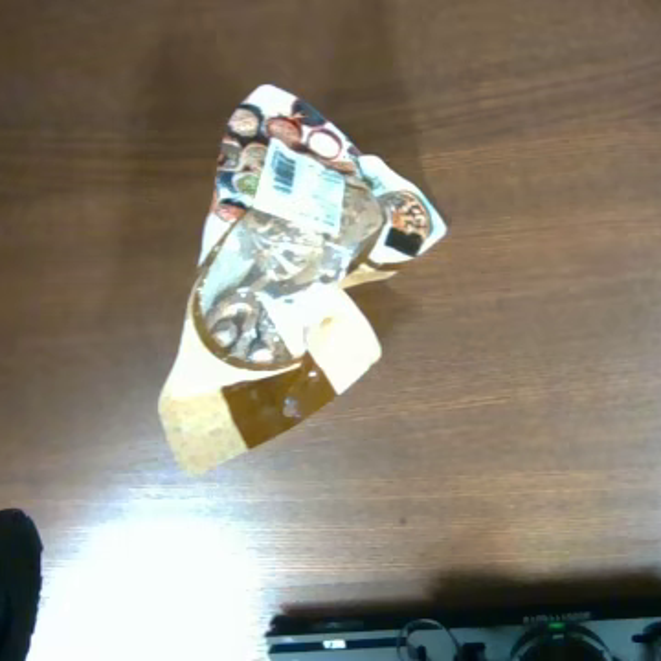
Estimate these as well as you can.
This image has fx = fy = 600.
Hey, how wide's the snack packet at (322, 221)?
12.0cm
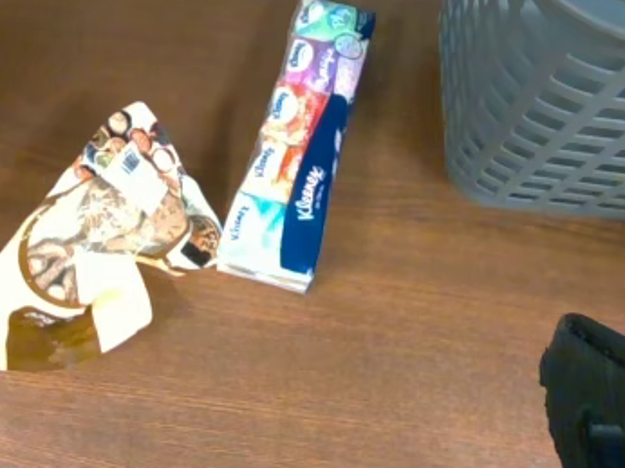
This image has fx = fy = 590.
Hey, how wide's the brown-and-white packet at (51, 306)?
11.9cm
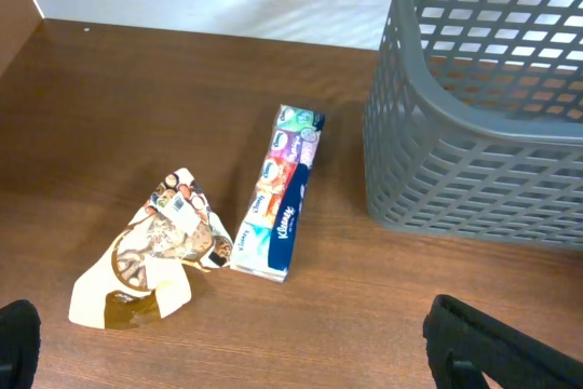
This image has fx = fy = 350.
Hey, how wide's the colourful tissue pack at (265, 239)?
6.4cm
